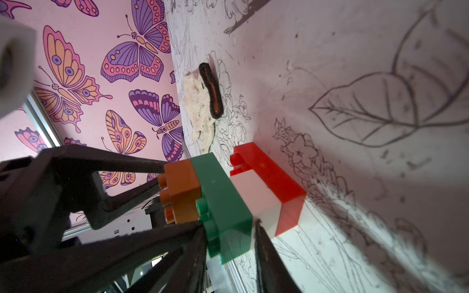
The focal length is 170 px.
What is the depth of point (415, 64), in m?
0.049
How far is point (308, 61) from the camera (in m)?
0.082
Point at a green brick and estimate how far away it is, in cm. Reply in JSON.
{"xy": [225, 214], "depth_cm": 8.8}
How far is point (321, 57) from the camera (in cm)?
7.5
